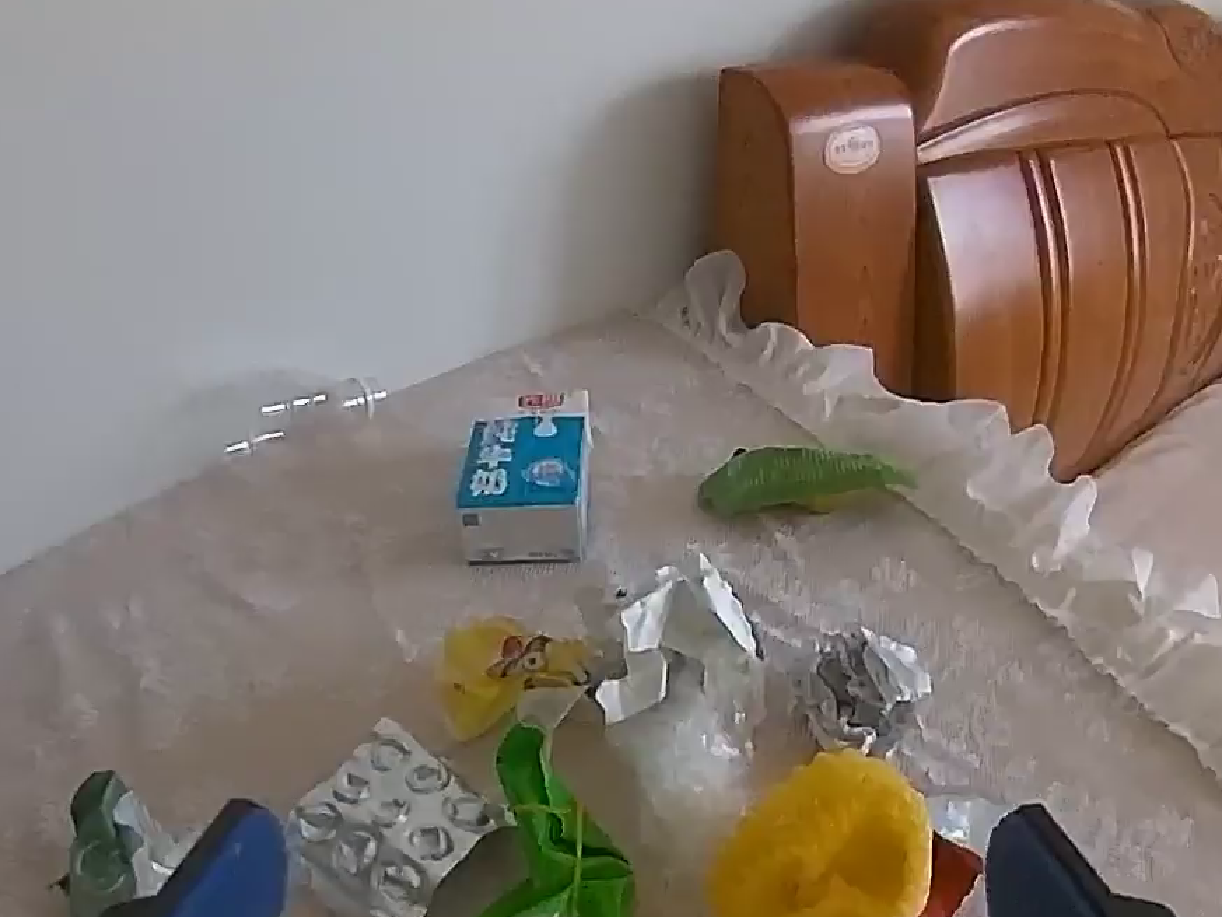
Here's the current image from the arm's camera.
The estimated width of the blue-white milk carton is 3 inches.
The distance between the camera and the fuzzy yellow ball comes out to 11 inches.
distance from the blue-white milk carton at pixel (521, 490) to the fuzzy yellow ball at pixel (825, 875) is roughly 10 inches
